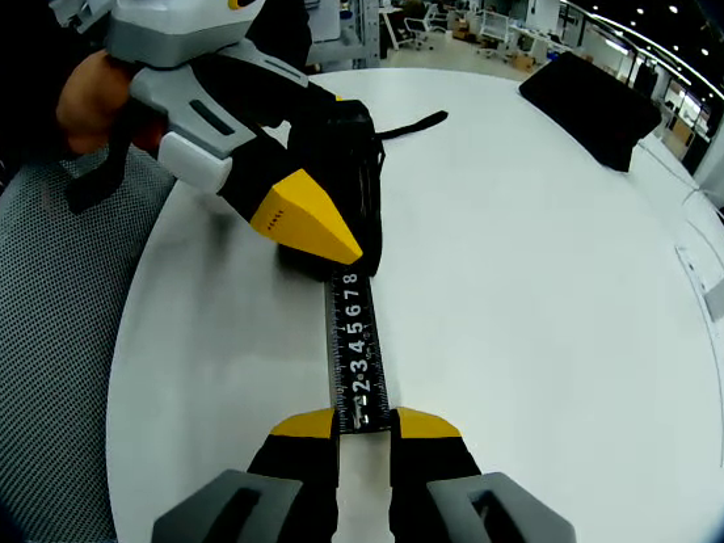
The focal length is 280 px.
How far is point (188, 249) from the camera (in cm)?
19.5
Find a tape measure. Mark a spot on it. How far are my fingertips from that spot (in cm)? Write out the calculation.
Where the fingertips would meet: at (374, 397), depth ≈ 12.5 cm
Tape measure: at (361, 403), depth ≈ 10.8 cm
Forward = object depth - fingertip depth = 10.8 - 12.5 = -1.7 cm
Right of the fingertips ≈ -0.6 cm
Down from the fingertips ≈ -0.6 cm
Straight-line distance = sqrt(forward^2 + right^2 + down^2) = sqrt((-1.7)^2 + (-0.6)^2 + (-0.6)^2) = 1.9 cm
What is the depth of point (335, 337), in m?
0.123
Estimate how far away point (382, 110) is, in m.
0.302
